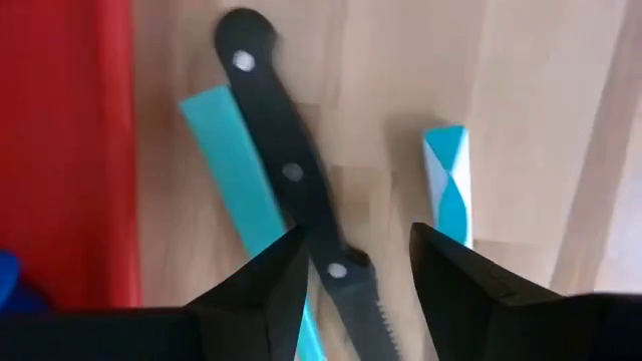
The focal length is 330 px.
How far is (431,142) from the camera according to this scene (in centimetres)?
10.8

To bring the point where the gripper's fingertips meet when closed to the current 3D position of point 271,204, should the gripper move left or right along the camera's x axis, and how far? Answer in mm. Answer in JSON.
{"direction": "left", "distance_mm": 30}

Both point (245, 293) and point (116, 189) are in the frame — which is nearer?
point (245, 293)

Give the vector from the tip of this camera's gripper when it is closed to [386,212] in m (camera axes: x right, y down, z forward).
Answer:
(0.012, -0.006, 0.015)

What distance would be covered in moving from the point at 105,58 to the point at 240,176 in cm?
5.6

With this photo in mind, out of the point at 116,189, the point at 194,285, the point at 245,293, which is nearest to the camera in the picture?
the point at 245,293

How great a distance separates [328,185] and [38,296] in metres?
0.133

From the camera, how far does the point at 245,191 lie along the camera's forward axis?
113mm

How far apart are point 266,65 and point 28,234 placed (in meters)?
0.125

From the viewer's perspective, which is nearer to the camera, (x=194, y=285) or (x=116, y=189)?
(x=116, y=189)

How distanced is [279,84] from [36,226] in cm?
12.0

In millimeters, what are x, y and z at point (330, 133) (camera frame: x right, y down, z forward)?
(2, -17, 120)

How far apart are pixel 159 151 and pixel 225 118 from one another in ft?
0.119

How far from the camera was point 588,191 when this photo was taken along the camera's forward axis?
11.8 cm

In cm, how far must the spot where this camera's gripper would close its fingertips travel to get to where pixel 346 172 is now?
2.5

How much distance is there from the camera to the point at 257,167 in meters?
0.111

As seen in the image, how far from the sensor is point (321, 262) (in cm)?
12.2

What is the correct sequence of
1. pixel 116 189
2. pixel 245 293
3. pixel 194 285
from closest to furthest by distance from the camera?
1. pixel 245 293
2. pixel 116 189
3. pixel 194 285

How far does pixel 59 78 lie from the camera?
120 millimetres

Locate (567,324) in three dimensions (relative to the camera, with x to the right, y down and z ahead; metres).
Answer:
(0.032, 0.019, 0.043)

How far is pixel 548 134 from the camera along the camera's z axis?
115mm

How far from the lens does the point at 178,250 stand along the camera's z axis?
13.4cm

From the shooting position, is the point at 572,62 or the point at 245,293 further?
the point at 572,62

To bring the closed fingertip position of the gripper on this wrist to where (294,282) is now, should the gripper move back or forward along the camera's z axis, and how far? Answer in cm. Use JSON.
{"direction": "back", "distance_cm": 3.0}

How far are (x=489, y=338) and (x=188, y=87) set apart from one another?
12.0 centimetres

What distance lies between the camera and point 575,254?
12.3cm

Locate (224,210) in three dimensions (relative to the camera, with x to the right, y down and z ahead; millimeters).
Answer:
(-40, 12, 128)
